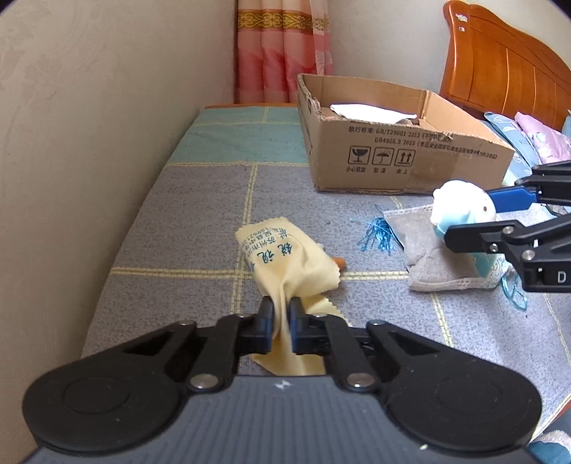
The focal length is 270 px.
1. How far is point (111, 215) from me, looking through this camera? Answer in mm.
212 mm
2. Compare the depth of point (447, 217) and point (398, 337); which is closer to the camera?
Point (398, 337)
3. Along the viewing direction, how far away is point (368, 205)? Answer in mm.
243 mm
4. Please tell me the depth of point (315, 30) as seen from the camera. Answer in mm.
635 mm
5. distance camera point (201, 316)
Answer in mm.
165 mm
6. How much distance separates the camera from point (274, 296)? Answer in mm.
142 mm
7. Estimate the real-world distance between point (315, 30) and point (398, 337). Answer in mm.
884 mm
